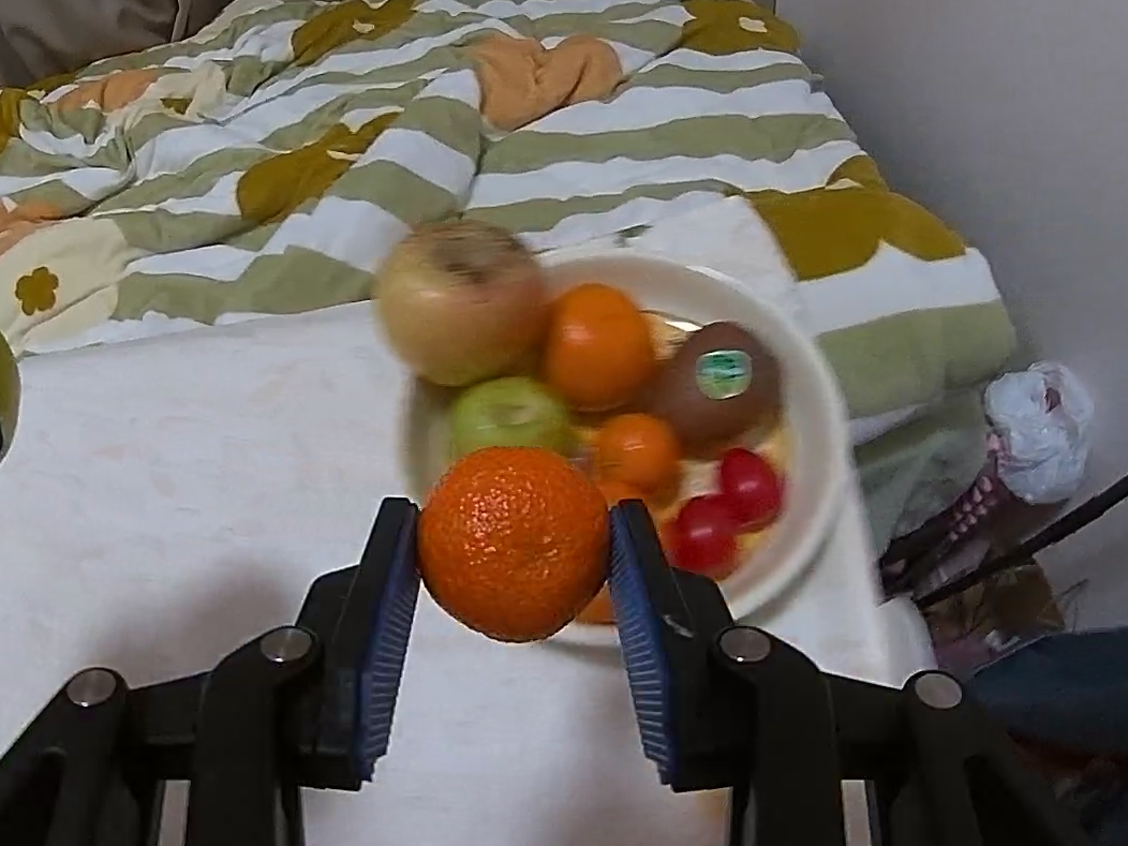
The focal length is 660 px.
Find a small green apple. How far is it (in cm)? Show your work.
Location: (508, 417)
Edge pixels: (444, 424), (572, 417)
Span in pixels = sqrt((572 - 444)**2 + (424 - 417)**2) = 128 px
Real span ~ 5.2 cm
Distance from the camera = focal length * real span / span in pixels = 660 * 5.2 / 128 = 26.8 cm
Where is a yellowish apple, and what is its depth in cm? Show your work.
Location: (465, 310)
Edge pixels: (380, 321), (547, 280)
Span in pixels = sqrt((547 - 380)**2 + (321 - 280)**2) = 172 px
Real span ~ 7.0 cm
Distance from the camera = focal length * real span / span in pixels = 660 * 7.0 / 172 = 26.9 cm
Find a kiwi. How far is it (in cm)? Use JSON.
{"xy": [723, 380], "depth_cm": 26.7}
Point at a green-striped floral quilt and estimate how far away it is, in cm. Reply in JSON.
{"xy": [401, 138], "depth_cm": 70.9}
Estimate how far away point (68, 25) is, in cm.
103.9
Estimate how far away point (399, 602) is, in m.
0.094
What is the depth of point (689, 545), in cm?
24.2
